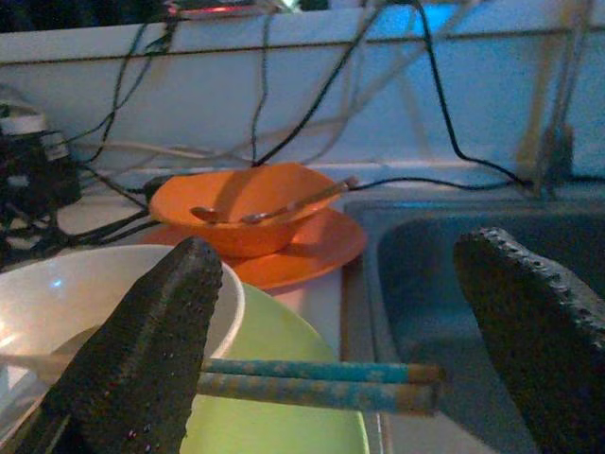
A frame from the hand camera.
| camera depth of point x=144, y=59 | 51 cm |
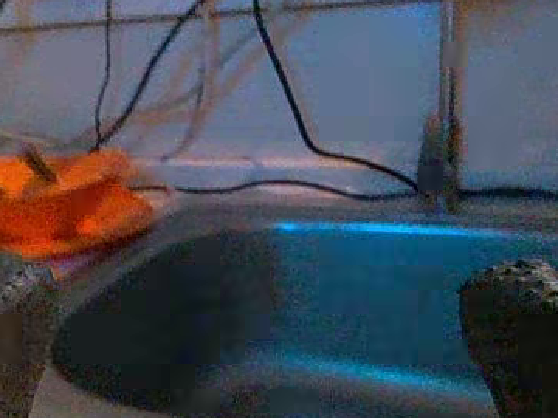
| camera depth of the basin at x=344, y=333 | 62 cm |
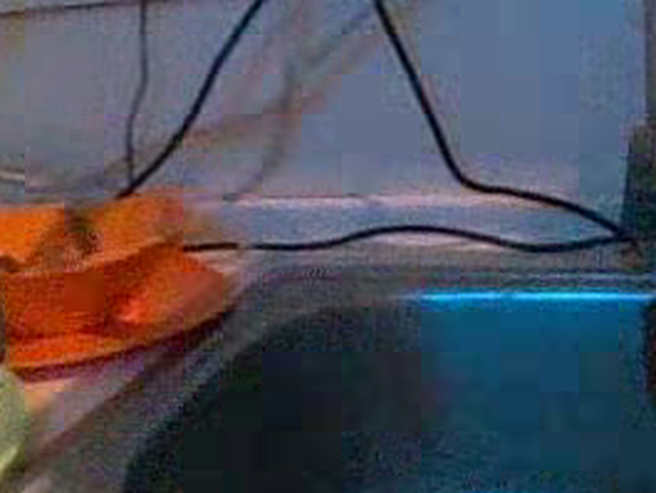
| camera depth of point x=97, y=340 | 59 cm |
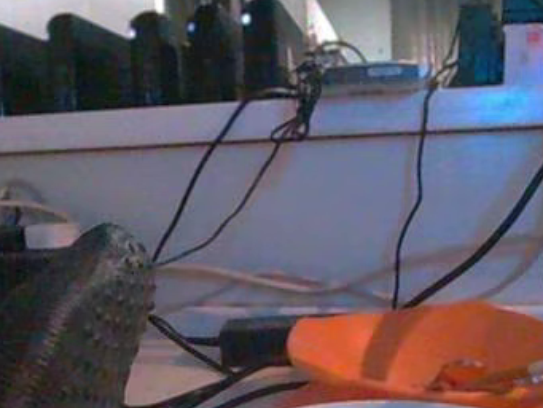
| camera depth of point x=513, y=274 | 57 cm |
